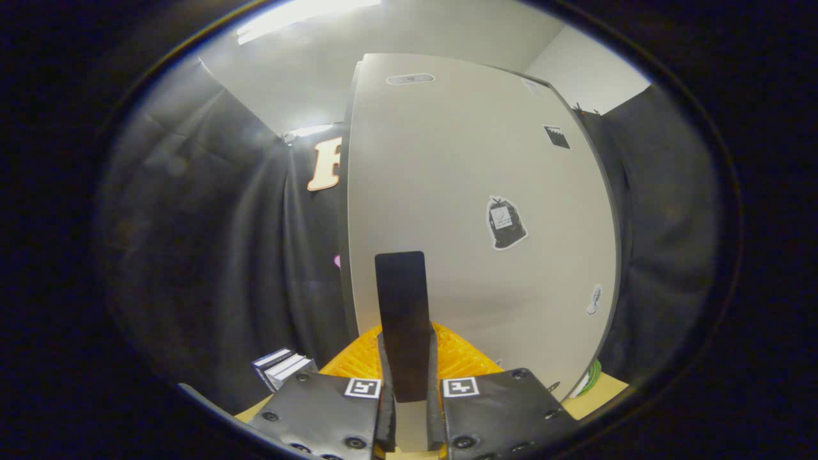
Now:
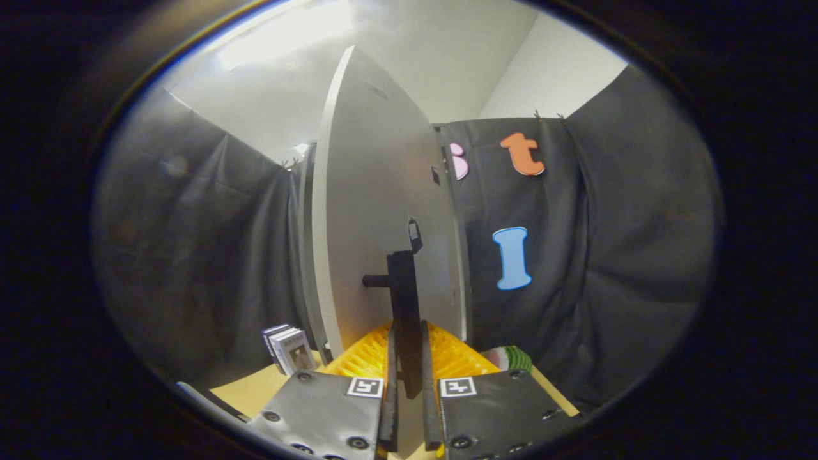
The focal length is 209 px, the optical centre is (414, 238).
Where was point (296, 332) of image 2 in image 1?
[301, 362]
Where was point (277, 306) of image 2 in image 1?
[268, 317]
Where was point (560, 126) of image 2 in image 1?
[600, 121]
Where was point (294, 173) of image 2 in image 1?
[294, 149]
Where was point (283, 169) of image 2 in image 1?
[282, 143]
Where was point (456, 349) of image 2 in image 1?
on the gripper
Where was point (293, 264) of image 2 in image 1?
[289, 261]
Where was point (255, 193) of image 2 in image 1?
[245, 164]
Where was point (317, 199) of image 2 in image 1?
moved
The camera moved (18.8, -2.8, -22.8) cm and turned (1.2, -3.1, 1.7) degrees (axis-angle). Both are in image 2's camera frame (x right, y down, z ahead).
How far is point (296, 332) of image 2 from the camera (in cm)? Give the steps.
In image 1: (301, 362)
Lens distortion: too large to triangulate
Depth by eye ≈ 63.7 cm
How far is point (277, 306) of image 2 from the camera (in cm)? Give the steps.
In image 1: (268, 317)
Lens distortion: too large to triangulate
Depth by eye ≈ 84.3 cm
